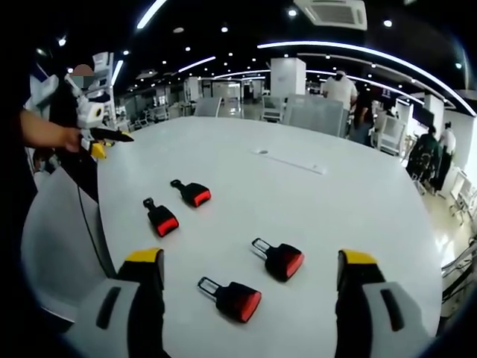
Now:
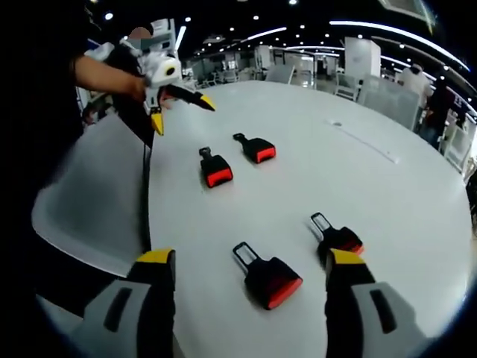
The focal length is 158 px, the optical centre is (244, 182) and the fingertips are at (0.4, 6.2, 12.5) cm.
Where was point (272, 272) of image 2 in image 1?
[234, 293]
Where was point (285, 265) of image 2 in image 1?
[243, 286]
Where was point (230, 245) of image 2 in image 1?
[194, 282]
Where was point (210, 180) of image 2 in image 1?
[160, 230]
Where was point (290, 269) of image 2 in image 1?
[248, 288]
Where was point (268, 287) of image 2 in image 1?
[236, 306]
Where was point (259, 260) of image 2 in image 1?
[221, 287]
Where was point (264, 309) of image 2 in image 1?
[240, 322]
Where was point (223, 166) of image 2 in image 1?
[169, 216]
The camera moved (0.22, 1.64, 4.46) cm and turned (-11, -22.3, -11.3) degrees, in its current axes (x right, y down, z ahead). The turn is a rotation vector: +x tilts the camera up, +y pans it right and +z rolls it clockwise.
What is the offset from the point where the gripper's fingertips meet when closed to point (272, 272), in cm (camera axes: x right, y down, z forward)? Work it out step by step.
Match in image 1: (234, 293)
Lens distortion: too large to triangulate
Depth ≈ 14.3 cm
Right of the camera ≈ 2.9 cm
Down from the camera ≈ 9.3 cm
Offset = (right, down, depth) - fingertips = (2.9, 9.3, 14.3) - (0.4, 6.2, 12.5) = (2.5, 3.1, 1.8) cm
If I closed now, would that point be between the fingertips? no
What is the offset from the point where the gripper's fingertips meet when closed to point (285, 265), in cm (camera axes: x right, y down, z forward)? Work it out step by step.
Match in image 1: (243, 286)
Lens distortion: too large to triangulate
Depth ≈ 14.8 cm
Right of the camera ≈ 4.4 cm
Down from the camera ≈ 8.9 cm
Offset = (right, down, depth) - fingertips = (4.4, 8.9, 14.8) - (0.4, 6.2, 12.5) = (4.0, 2.7, 2.3) cm
If I closed now, would that point be between the fingertips? no
